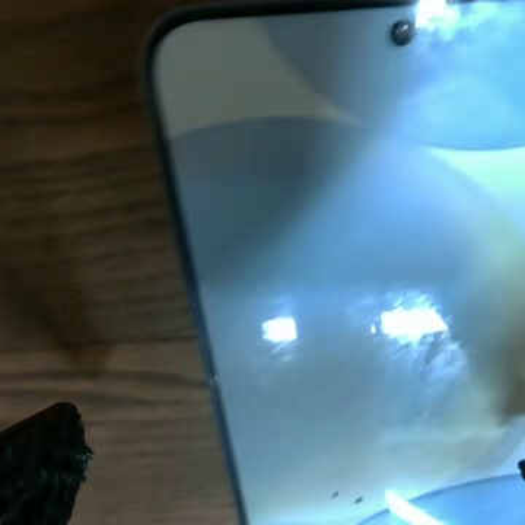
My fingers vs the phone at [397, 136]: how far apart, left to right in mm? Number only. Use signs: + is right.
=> 14
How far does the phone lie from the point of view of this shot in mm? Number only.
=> 74
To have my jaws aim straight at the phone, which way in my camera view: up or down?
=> up
